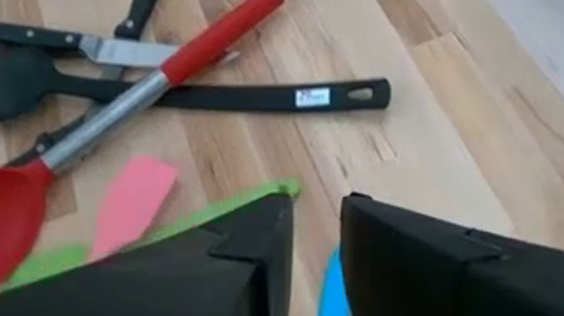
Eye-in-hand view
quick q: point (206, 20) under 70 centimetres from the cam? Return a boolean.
True
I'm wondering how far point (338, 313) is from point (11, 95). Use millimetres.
approx 291 millimetres
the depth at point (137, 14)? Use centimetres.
Approximately 46.1 centimetres.
